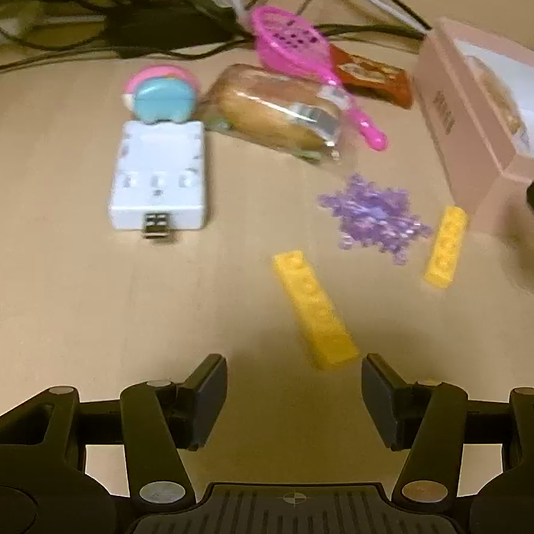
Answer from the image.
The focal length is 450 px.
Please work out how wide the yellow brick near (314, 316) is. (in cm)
1.8
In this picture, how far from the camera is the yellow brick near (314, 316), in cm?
20.4
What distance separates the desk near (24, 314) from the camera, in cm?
18.1
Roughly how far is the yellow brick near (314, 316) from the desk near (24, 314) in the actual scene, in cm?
13.7
